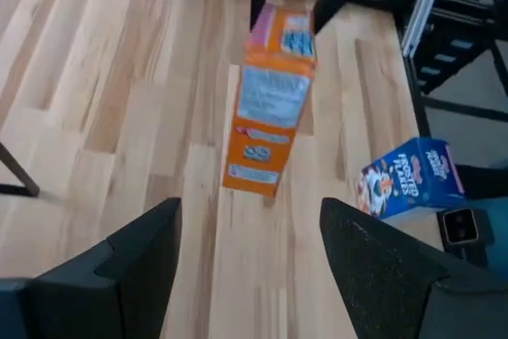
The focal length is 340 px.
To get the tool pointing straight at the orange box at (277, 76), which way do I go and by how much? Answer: right: 2 centimeters, up: 3 centimeters
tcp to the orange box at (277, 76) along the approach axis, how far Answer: 9 centimeters
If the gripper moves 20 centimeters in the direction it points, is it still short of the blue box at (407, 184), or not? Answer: yes
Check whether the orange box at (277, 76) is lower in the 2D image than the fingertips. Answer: no
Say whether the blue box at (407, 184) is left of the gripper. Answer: no
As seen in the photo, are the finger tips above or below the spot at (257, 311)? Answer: above
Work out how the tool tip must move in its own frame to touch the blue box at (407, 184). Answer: right: 19 centimeters, down: 10 centimeters, forward: 24 centimeters
